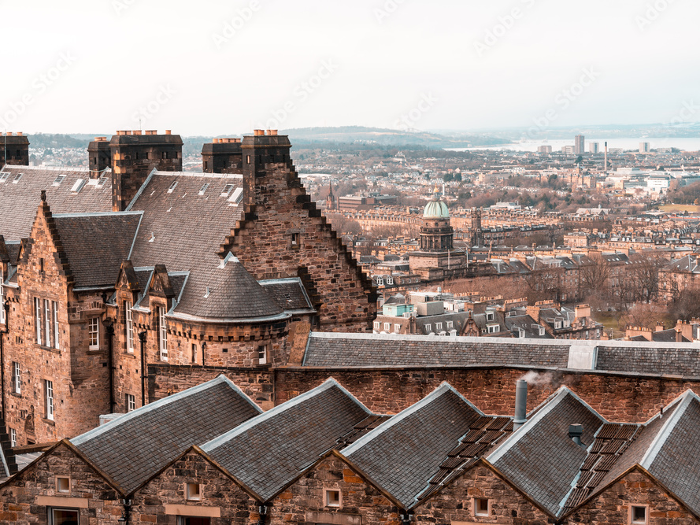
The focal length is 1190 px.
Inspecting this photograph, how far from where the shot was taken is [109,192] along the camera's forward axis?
55.0 m

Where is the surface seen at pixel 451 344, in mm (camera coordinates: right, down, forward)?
(3103, 2502, 36534)

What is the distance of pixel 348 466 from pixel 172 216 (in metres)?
26.0

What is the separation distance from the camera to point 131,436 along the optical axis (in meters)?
28.9

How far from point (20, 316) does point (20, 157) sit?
18.2 m

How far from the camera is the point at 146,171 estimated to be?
178ft

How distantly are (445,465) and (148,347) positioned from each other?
19.8 meters

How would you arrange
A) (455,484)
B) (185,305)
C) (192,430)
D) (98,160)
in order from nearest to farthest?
(455,484) → (192,430) → (185,305) → (98,160)

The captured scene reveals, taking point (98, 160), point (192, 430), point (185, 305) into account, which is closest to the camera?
point (192, 430)

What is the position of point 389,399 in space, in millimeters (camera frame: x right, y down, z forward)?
(1105, 3845, 33544)

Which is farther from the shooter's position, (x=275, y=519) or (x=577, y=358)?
(x=577, y=358)

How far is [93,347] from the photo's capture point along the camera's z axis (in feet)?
159

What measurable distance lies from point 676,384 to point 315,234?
18.9m

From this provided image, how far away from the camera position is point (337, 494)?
25.8 meters

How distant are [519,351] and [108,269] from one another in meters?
20.1

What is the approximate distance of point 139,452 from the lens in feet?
93.0

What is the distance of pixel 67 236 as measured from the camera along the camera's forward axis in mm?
48354

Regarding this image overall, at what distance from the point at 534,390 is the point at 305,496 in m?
9.00

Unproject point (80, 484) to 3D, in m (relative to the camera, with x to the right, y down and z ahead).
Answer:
(-6.00, 4.95, 26.58)

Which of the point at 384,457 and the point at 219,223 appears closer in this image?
the point at 384,457

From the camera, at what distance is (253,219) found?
45059mm

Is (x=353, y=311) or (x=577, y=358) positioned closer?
(x=577, y=358)

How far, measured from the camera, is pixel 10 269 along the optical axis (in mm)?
52662
